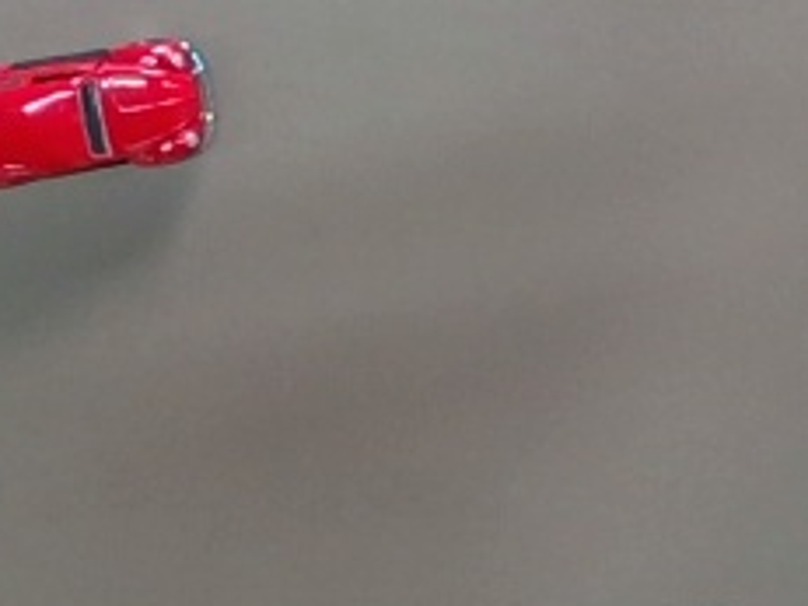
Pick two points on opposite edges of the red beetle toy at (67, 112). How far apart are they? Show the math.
Actual size ≈ 4.4 cm
Edges: (58, 57), (77, 172)
Apparent size = √((77 − 58)² + (172 − 57)²) = 117 px
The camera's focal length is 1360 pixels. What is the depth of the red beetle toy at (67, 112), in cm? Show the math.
Distance from the camera = focal length × actual size / apparent size = 1360 × 4.4 / 117 = 51.1 cm
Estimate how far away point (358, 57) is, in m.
0.55
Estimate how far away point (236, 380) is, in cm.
57.9
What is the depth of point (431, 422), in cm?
58.6
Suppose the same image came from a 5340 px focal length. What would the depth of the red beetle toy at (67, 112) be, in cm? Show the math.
Distance from the camera = focal length × actual size / apparent size = 5340 × 4.4 / 117 = 200.8 cm
